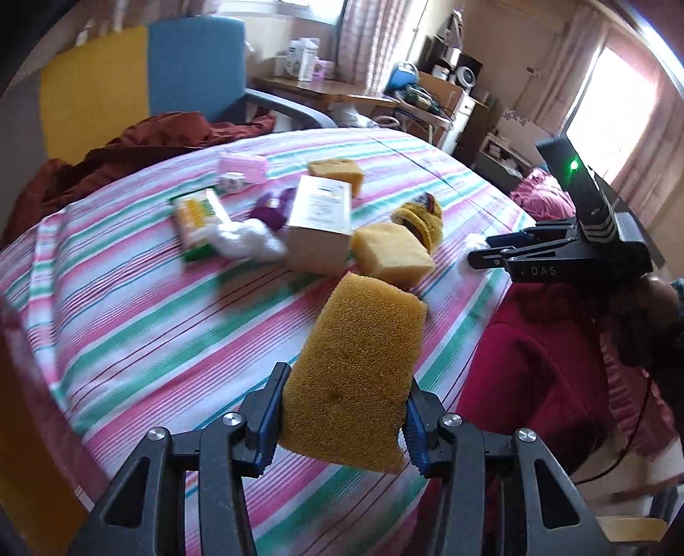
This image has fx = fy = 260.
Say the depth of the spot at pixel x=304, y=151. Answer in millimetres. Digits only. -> 410
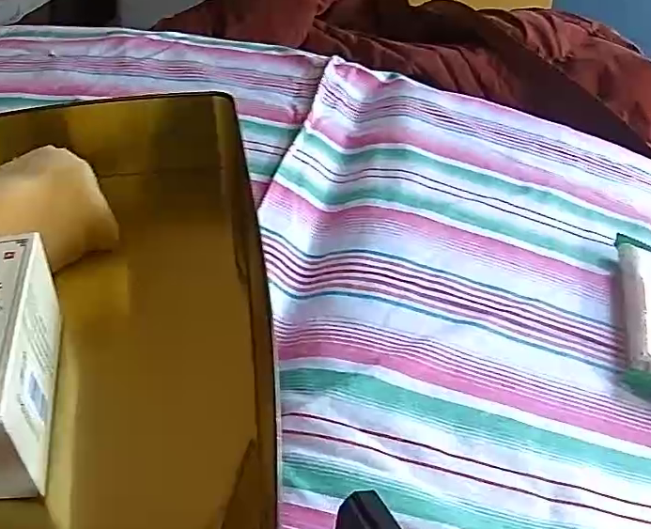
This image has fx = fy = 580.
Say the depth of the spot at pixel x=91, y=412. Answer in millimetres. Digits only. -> 213
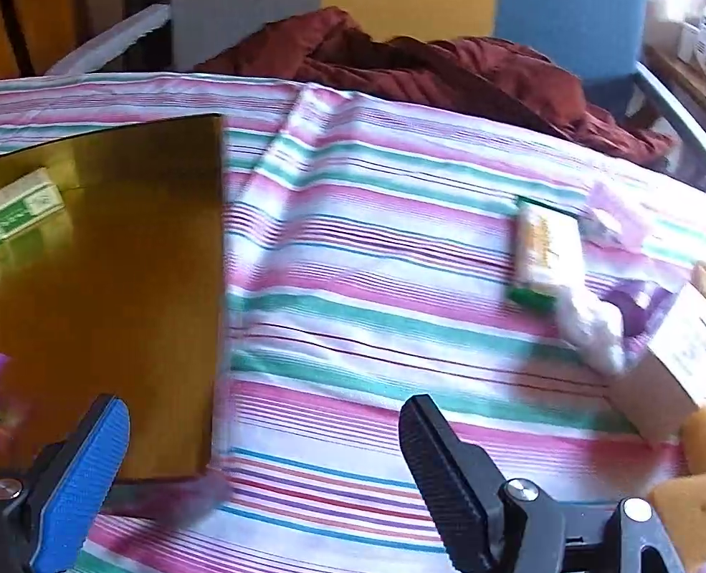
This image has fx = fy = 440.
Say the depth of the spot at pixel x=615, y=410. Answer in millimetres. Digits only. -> 230
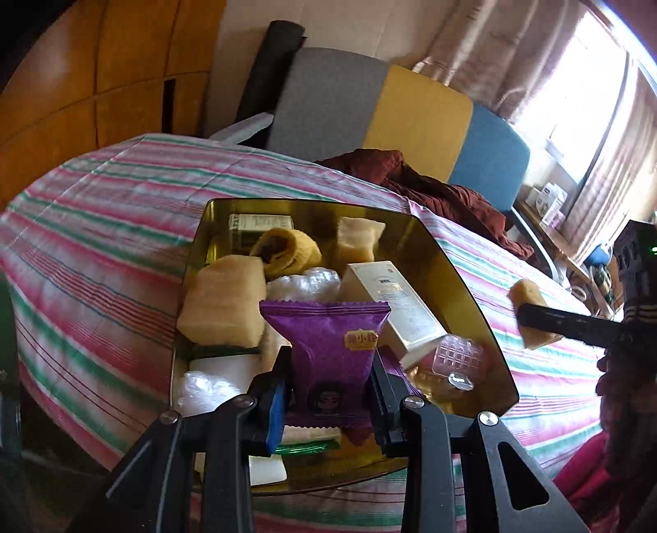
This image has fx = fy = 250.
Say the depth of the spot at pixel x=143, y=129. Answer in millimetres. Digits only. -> 655
